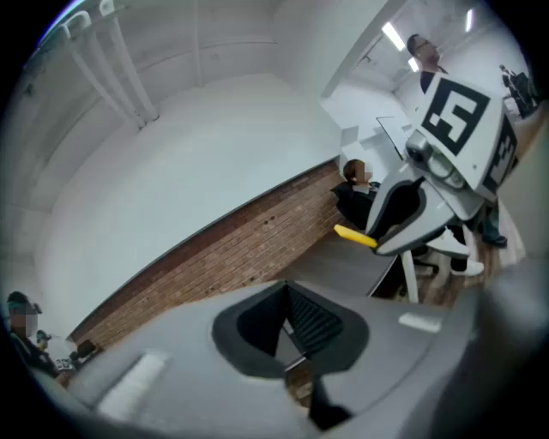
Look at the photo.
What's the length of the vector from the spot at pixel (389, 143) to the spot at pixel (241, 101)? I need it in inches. 97.1 inches
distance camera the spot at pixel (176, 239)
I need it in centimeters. 83.0 centimeters
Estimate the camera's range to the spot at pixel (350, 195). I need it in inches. 42.9 inches
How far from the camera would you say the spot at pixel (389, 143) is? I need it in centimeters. 171.0 centimeters
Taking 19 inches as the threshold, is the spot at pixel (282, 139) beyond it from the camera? Yes
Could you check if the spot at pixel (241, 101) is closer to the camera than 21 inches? No
